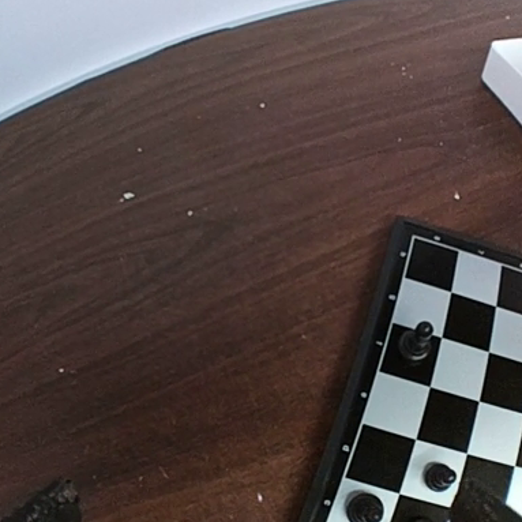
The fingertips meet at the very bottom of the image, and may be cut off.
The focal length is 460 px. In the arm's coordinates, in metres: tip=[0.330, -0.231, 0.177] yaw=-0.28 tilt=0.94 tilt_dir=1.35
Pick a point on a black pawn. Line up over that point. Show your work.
Black pawn: at (365, 509)
Spot straight below the gripper: (286, 510)
Offset right in the image ≈ 0.043 m
Offset up in the image ≈ 0.000 m
Image right, in the arm's axes = (cos(yaw), sin(yaw)) = (cos(-0.28), sin(-0.28)) = (0.961, -0.276)
Image up, in the arm's axes = (-sin(yaw), cos(yaw)) = (0.276, 0.961)
Move = offset right × image right + offset up × image up = 0.043 × (0.961, -0.276) + 0.000 × (0.276, 0.961) = (0.041, -0.012) m
Target = tip + move = (0.330, -0.231) + (0.041, -0.012) = (0.371, -0.243) m
Length of the move = √(0.041² + (-0.012)²) = 0.043 m
Lined up before moving (within 0.02 m)? 0.043 ≥ 0.02, so no
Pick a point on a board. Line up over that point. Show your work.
Board: at (509, 404)
Spot straight below the gripper: (286, 510)
Offset right in the image ≈ 0.132 m
Offset up in the image ≈ 0.051 m
Image right, in the arm's axes = (cos(yaw), sin(yaw)) = (cos(-0.28), sin(-0.28)) = (0.961, -0.276)
Image up, in the arm's axes = (-sin(yaw), cos(yaw)) = (0.276, 0.961)
Move = offset right × image right + offset up × image up = 0.132 × (0.961, -0.276) + 0.051 × (0.276, 0.961) = (0.141, 0.013) m
Target = tip + move = (0.330, -0.231) + (0.141, 0.013) = (0.471, -0.218) m
Length of the move = √(0.141² + 0.013²) = 0.142 m
Lined up before moving (within 0.02 m)? 0.142 ≥ 0.02, so no
